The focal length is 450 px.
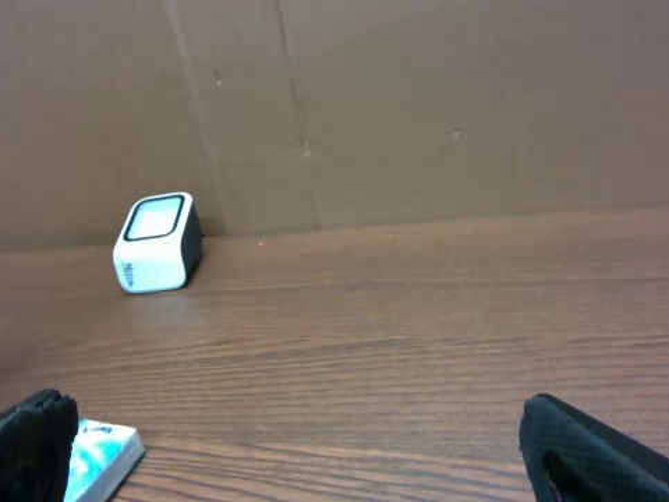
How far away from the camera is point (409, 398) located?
343 millimetres

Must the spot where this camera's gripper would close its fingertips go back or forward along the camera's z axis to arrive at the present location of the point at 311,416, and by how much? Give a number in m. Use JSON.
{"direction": "forward", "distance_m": 0.245}

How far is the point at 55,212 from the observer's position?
74.7cm

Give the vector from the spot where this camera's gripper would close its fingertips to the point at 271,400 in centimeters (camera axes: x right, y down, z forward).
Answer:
(-4.5, 8.5, 26.4)

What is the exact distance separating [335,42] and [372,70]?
0.056 m

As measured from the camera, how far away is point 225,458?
0.314 meters

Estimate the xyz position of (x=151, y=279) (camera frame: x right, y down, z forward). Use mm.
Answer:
(-228, 35, 547)

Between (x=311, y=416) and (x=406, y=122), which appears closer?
(x=311, y=416)

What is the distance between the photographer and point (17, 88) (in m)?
0.653

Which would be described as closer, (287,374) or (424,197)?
(287,374)

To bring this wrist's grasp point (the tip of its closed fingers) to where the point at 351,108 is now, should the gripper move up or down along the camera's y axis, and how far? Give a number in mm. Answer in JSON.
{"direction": "up", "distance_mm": 217}

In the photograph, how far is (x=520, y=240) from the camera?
53.5 cm

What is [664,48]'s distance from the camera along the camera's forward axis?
495mm

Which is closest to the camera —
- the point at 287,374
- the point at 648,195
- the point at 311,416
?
the point at 311,416

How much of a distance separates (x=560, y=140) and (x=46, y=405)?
59.6cm

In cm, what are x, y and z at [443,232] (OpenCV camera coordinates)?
(13.9, -2.4, 58.9)

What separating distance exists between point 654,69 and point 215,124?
1.721 ft

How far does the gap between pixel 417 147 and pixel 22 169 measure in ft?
2.108

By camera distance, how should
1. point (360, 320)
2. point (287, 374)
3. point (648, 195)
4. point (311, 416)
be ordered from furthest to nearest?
point (648, 195), point (360, 320), point (287, 374), point (311, 416)

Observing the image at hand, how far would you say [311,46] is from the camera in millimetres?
551

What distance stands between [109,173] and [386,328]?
0.520 m

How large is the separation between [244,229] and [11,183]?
0.430 metres

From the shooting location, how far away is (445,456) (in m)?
0.294

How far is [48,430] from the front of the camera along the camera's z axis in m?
0.079

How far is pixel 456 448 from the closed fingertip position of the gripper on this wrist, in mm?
239

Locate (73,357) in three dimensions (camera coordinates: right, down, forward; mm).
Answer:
(-273, 111, 453)

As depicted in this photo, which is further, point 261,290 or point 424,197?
point 424,197
